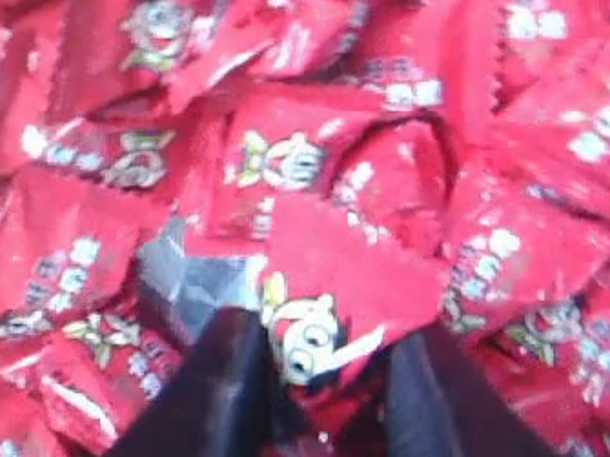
What is the depth value of the surface at (494, 399) (cm)? -> 9.3 centimeters
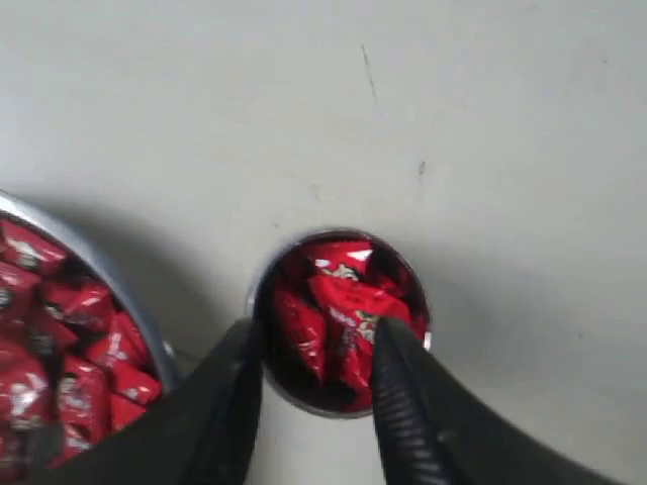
What is the depth value of the surface at (422, 43) (cm)? -> 26.4 centimeters
